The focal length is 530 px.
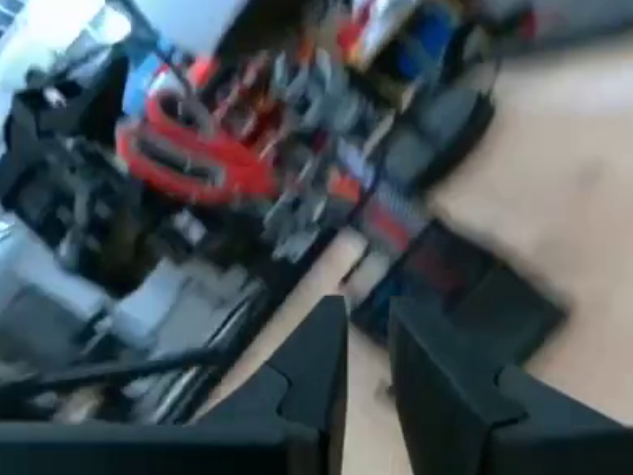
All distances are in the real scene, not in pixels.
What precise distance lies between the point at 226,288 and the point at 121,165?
1.160ft

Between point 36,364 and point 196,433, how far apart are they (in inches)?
224.86

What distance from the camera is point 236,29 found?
0.47 m

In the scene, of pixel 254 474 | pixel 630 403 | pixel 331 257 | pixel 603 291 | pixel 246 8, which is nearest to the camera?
pixel 254 474

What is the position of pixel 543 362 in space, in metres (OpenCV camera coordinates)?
(0.118, 0.065, 0.277)

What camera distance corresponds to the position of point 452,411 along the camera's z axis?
71 millimetres

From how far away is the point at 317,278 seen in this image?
65.6 centimetres

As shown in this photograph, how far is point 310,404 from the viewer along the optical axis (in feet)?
0.21

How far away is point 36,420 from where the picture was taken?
0.69 metres

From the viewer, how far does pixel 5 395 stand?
26.50 inches

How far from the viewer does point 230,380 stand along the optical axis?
2.229 feet

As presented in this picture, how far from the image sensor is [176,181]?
0.33 metres

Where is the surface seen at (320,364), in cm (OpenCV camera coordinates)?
(0.1, 1.8, 7.5)

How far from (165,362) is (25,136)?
15.36 inches

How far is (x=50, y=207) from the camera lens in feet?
1.40

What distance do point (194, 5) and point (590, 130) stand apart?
1.130ft

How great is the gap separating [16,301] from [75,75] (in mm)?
5348

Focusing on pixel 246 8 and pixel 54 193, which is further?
pixel 246 8

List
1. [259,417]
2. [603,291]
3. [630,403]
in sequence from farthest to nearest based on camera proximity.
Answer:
[603,291]
[630,403]
[259,417]

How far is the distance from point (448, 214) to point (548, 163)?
0.10 m

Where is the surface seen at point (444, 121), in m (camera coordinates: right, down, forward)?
(0.134, -0.121, 0.552)

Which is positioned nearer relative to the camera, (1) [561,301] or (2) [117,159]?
(1) [561,301]

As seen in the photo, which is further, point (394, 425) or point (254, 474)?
point (394, 425)
